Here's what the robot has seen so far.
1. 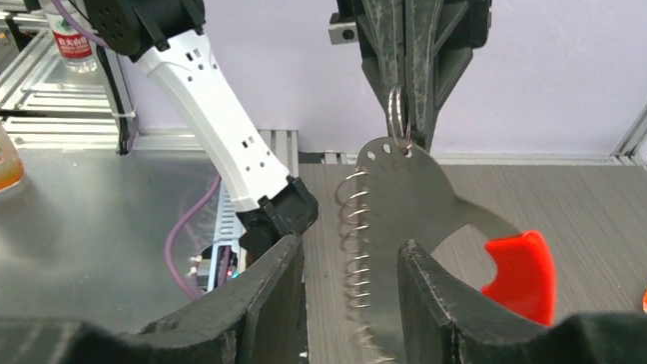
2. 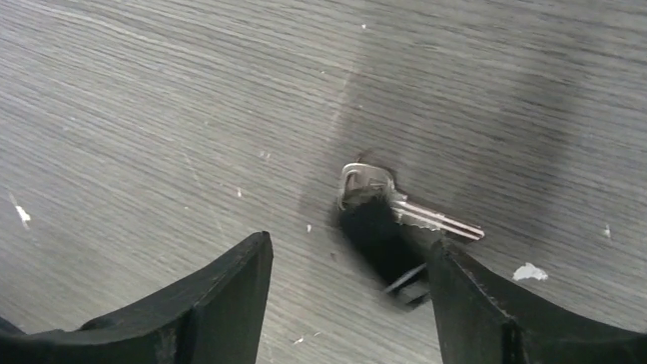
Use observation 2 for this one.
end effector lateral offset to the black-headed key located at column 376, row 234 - right 1.0 cm
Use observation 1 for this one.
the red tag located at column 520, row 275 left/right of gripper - right
